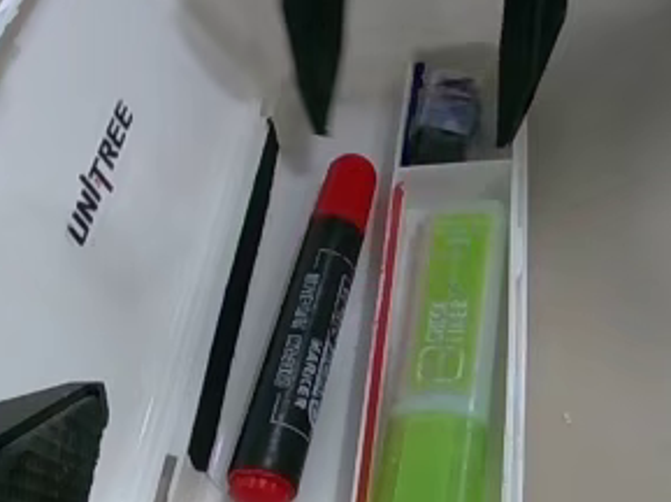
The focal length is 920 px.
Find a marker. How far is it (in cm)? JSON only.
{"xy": [275, 438], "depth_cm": 22.8}
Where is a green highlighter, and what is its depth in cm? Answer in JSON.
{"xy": [435, 449], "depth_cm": 21.7}
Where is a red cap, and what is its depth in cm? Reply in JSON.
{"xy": [347, 194], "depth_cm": 27.3}
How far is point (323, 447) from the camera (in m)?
0.245
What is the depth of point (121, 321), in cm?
23.8
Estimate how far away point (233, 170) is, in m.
0.284
